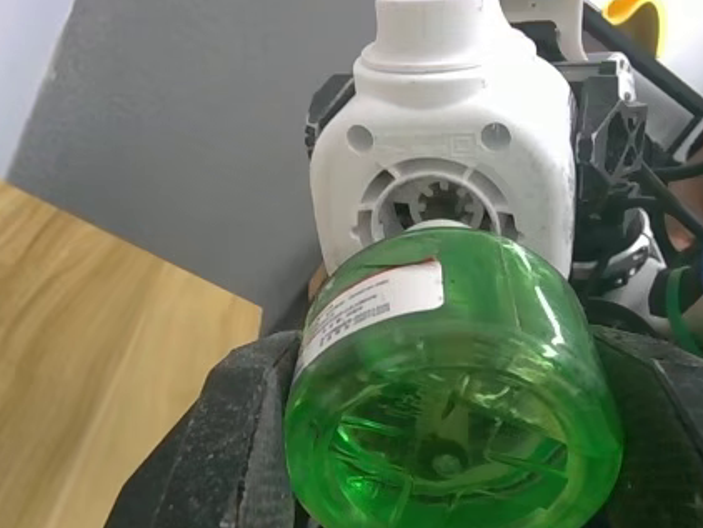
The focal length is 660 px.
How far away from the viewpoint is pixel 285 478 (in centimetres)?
8.5

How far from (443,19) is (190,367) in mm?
432

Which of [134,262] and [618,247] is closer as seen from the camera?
[618,247]

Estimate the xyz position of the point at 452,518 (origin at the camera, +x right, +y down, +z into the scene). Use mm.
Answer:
(14, 34, 87)

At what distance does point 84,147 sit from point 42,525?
55.2 centimetres

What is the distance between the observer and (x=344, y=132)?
122 mm

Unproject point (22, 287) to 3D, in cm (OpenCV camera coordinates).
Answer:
(-23.5, 1.7, 48.5)

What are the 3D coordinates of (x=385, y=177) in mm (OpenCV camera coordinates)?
(6, -16, 125)

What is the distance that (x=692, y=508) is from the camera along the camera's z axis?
6.1cm

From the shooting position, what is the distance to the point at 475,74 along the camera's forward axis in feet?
0.376

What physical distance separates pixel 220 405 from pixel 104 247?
0.550 metres

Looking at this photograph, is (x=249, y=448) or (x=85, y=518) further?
(x=85, y=518)

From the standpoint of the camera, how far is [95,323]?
49.2cm

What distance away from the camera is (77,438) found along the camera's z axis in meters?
0.392

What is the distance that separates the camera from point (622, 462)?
0.257 feet

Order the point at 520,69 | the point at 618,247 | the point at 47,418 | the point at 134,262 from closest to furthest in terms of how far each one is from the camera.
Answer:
the point at 520,69 → the point at 618,247 → the point at 47,418 → the point at 134,262

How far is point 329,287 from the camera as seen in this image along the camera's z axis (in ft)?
0.321

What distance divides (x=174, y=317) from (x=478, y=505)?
494mm

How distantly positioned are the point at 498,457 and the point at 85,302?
0.478m

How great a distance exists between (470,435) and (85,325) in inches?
17.83

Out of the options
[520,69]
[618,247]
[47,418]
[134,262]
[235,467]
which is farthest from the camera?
[134,262]

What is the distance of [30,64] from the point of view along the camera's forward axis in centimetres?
68.4

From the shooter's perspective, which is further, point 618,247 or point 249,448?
point 618,247
